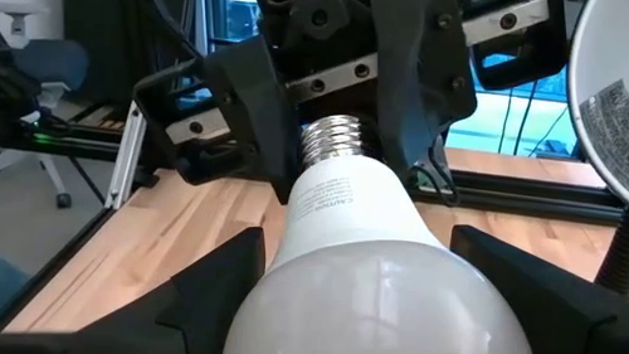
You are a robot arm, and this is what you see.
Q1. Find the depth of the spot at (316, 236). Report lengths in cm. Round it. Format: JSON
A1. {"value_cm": 8}

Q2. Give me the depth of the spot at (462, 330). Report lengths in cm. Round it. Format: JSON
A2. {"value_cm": 6}

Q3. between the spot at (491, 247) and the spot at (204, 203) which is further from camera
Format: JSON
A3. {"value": "spot at (204, 203)"}

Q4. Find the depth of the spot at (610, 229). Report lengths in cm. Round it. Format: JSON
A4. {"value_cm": 55}

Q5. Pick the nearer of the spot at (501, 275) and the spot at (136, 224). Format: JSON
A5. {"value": "spot at (501, 275)"}

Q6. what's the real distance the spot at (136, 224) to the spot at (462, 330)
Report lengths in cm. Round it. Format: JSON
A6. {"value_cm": 51}

